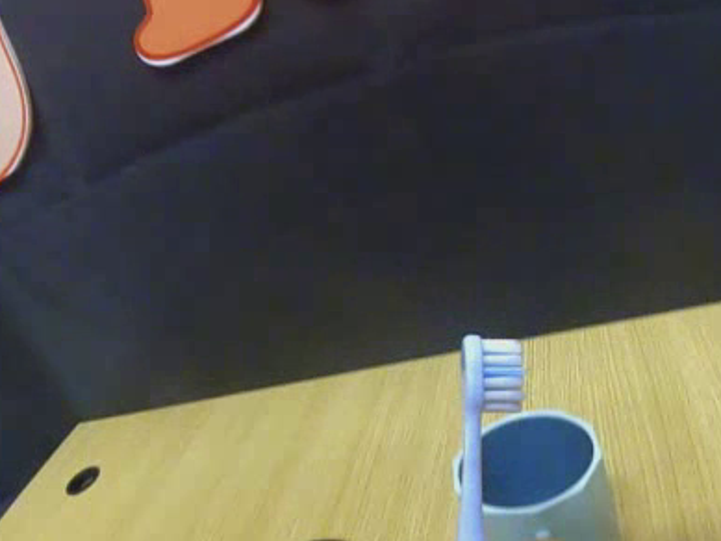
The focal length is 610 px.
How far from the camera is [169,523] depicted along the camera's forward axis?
0.463 meters

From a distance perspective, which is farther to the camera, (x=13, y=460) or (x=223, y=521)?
(x=13, y=460)

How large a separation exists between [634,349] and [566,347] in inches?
2.42

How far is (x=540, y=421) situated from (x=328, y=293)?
0.290 m

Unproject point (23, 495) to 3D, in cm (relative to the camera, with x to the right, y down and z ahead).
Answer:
(-45.2, 29.2, 62.7)

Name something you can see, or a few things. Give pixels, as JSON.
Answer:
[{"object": "white toothbrush", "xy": [479, 532]}]

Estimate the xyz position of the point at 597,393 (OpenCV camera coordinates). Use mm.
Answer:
(175, 101, 406)

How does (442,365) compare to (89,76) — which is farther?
(442,365)

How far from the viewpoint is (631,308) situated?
47.2 cm

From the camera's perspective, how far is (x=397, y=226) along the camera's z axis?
1.570 feet

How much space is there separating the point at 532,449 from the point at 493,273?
231 millimetres

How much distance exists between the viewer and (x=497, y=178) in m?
0.436

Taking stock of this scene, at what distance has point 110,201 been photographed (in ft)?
1.695

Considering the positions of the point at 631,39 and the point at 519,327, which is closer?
the point at 631,39

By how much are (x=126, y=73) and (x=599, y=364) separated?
46.9 centimetres

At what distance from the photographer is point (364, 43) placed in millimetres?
394

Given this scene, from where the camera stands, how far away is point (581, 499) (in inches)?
8.75

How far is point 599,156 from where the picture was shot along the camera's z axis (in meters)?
0.405
